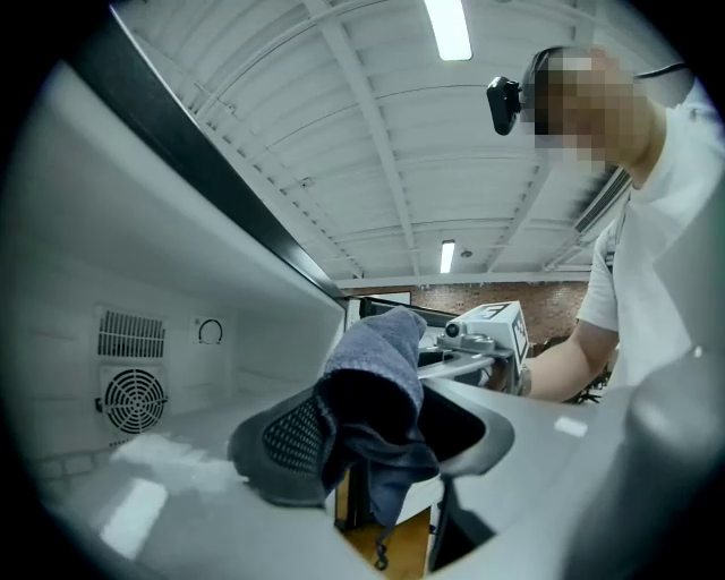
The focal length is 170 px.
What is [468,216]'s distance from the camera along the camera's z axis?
87.82 inches

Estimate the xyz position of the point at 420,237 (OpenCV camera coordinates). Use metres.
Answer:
(0.896, -1.009, 2.861)

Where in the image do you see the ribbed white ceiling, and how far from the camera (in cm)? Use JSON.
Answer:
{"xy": [339, 136], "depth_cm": 127.7}

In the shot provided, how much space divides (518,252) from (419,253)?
6.480 ft

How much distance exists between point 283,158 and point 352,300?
2.155m

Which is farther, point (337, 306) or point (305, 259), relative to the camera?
point (337, 306)

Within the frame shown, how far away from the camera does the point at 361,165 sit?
1.617 meters

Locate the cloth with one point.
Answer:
(380,356)

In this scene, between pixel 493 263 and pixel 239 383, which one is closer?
pixel 239 383

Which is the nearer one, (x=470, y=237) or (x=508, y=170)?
(x=508, y=170)

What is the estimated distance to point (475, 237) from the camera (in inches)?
104.34

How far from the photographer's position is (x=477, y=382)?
0.135m

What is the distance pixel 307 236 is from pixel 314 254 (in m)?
0.695

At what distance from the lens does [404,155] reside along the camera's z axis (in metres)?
1.457

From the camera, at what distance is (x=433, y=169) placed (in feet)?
5.161

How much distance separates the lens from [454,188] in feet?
5.854

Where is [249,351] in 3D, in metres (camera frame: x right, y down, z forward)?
(-0.208, 0.099, 0.253)

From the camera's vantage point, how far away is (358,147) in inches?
55.17

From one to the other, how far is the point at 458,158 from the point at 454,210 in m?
0.856
